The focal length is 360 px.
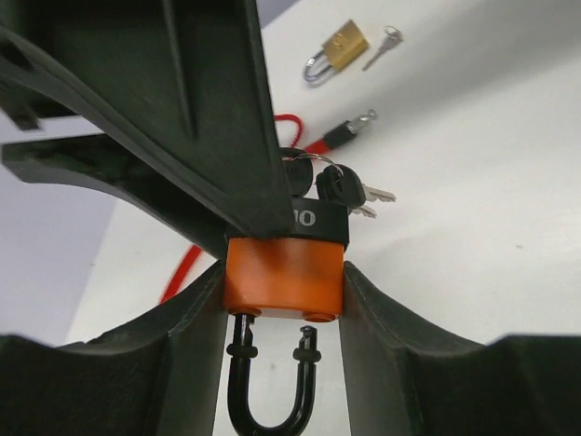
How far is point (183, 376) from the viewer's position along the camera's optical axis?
76 millimetres

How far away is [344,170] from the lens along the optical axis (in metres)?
0.155

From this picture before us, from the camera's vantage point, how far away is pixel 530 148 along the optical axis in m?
0.205

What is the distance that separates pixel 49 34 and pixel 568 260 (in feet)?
0.722

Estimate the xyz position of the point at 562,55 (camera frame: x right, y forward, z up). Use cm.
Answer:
(16.4, 21.5, 9.8)

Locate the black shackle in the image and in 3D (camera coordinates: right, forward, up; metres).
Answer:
[272, 403], at (-0.013, 0.249, -0.129)

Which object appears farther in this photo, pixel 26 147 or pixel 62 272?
pixel 62 272

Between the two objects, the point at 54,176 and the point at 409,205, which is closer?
the point at 54,176

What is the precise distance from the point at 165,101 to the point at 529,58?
24.0 cm

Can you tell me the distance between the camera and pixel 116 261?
0.556m

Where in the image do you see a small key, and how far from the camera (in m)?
(388, 42), 0.330 m

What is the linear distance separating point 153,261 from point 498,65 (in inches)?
16.69

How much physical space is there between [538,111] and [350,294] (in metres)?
0.185

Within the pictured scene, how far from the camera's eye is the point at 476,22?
27.1cm

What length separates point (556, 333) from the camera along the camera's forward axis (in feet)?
0.541

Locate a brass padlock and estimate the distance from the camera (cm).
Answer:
[337, 49], 35.9 cm

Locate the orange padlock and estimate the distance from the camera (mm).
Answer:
(283, 290), 118 mm

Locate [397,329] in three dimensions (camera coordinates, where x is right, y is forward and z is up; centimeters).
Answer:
(2.4, 7.9, -2.5)

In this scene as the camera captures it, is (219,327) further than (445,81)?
No

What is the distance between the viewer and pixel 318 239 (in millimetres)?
128

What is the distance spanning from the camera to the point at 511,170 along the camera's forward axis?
0.676 ft
